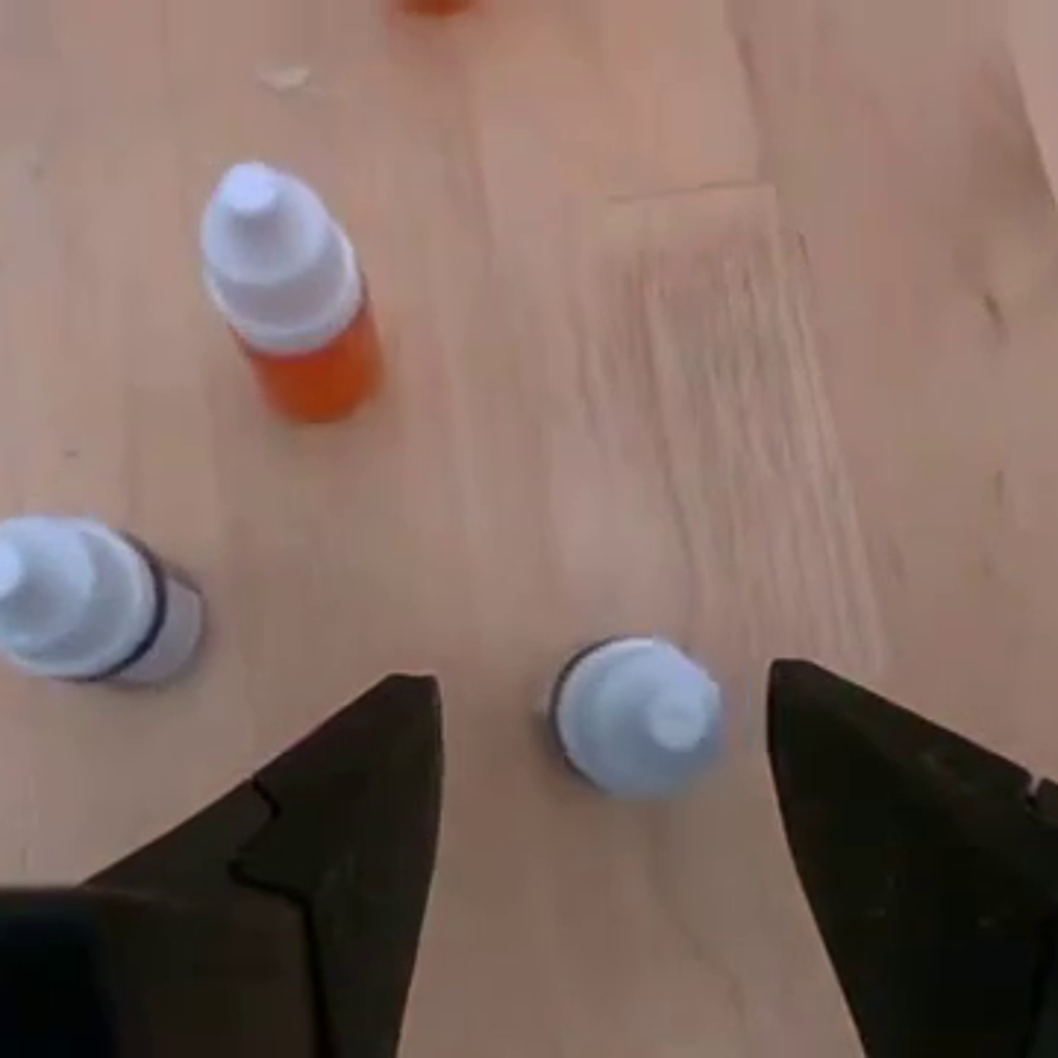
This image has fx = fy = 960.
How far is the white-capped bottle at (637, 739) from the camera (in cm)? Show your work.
Actual size ~ 1.7 cm
Opposite edges: (637, 639), (637, 797)
Apparent size = 797 - 639 = 158 px
Depth = focal length * actual size / apparent size = 960 * 1.7 / 158 = 10.3 cm
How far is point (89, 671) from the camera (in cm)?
10.4
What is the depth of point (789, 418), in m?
0.145
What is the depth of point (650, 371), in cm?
14.5
